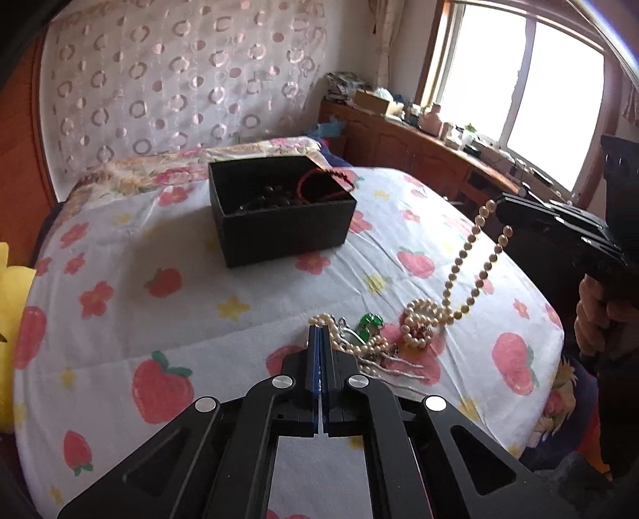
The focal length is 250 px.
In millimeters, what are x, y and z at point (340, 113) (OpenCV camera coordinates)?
(185, -1333, 1755)

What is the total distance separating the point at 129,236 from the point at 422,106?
6.967 ft

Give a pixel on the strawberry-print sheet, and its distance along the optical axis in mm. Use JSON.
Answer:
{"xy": [160, 256], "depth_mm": 212}

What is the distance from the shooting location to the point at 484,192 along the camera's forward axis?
1.053 metres

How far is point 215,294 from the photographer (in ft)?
0.636

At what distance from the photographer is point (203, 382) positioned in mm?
141

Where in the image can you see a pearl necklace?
(480,283)

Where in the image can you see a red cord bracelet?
(320, 184)

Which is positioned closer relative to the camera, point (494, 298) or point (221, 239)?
point (221, 239)

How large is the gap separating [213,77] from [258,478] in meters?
2.125

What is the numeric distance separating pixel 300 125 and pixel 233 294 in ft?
7.286

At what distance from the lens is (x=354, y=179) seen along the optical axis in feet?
1.336

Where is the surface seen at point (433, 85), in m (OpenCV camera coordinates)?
(0.941, -1.530, 1.419)

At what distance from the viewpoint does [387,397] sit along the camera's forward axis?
0.068 m

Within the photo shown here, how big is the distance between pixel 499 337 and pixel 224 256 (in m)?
0.295

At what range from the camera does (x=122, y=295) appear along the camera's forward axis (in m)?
0.170

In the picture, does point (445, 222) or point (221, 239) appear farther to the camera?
point (445, 222)

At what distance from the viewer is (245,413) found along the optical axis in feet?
0.200

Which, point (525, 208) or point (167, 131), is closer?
point (525, 208)

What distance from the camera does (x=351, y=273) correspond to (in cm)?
23.9
